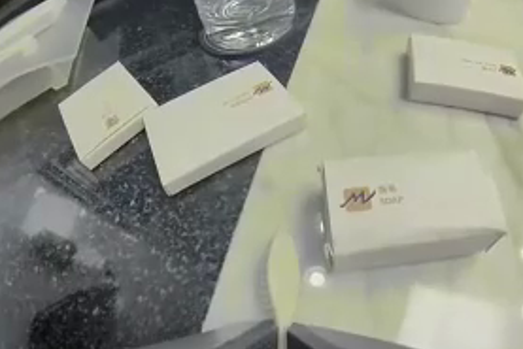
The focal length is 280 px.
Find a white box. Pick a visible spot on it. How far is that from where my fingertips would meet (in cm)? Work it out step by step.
Where the fingertips would meet: pixel (268, 305), depth ≈ 10.7 cm
White box: pixel (238, 112), depth ≈ 15.4 cm
Ahead = object depth - fingertip depth = 15.4 - 10.7 = 4.7 cm
Right of the fingertips ≈ -1.9 cm
Down from the fingertips ≈ -8.6 cm
Distance = √(ahead² + right² + down²) = √(4.7² + (-1.9)² + (-8.6)²) = 10.0 cm
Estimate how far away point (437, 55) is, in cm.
15.8
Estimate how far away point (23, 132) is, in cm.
20.1
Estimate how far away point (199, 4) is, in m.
0.182
